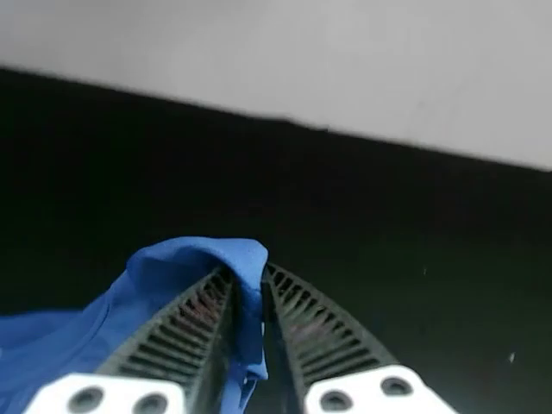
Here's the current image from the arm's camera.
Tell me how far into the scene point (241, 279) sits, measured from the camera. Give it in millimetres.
121 millimetres or so.
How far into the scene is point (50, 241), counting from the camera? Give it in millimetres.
It's 334 millimetres away.
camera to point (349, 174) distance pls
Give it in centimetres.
Approximately 42 centimetres.
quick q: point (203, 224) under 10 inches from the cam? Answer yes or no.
No.
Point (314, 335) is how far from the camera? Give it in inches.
Estimated at 4 inches.
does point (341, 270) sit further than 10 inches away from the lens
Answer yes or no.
Yes.
